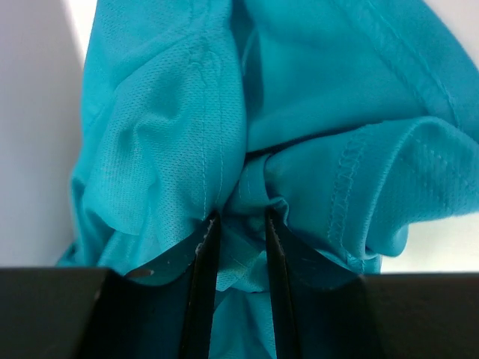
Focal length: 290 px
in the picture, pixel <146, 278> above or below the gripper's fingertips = below
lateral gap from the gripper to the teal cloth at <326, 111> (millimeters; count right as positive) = +36
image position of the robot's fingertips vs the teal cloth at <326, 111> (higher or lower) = lower
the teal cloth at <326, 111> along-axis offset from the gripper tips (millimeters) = 18
